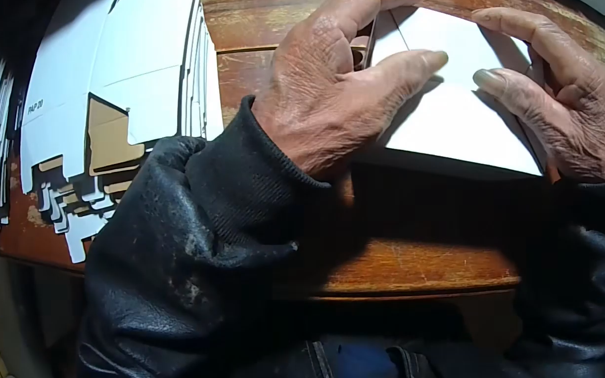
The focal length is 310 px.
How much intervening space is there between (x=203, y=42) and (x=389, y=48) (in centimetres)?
16.4

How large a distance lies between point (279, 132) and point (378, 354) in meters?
0.280

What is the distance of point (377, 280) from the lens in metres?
0.228

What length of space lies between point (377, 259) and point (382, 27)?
168mm

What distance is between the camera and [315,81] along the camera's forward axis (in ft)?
0.412

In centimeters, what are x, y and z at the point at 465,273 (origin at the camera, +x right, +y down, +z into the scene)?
(13.5, 7.1, 22.3)

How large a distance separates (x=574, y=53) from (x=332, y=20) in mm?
128

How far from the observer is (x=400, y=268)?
0.227 meters

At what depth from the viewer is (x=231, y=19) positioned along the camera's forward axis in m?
0.244

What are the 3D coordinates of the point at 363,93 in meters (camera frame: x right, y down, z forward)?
(0.026, -0.043, 0.129)

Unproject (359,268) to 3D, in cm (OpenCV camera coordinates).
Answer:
(4.4, 6.2, 22.9)

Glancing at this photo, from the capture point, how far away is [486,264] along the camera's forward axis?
8.73 inches

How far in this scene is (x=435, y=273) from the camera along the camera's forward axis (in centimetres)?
22.4

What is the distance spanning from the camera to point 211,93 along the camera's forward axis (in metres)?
0.236

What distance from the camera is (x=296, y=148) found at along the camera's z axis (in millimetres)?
130

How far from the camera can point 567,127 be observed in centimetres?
11.5
